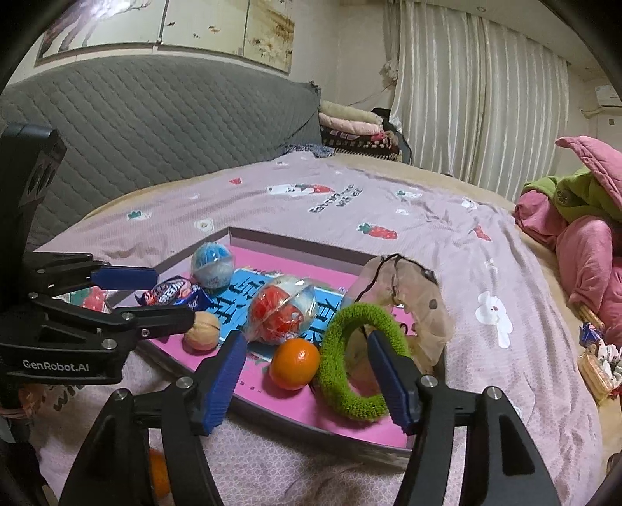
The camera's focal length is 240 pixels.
[INFO] farther of the spot at pixel (154,162) and the orange at (294,363): spot at pixel (154,162)
[INFO] farther of the spot at pixel (245,460) and the spot at pixel (220,196): spot at pixel (220,196)
[INFO] farther of the spot at pixel (192,380) and the spot at pixel (240,462): spot at pixel (240,462)
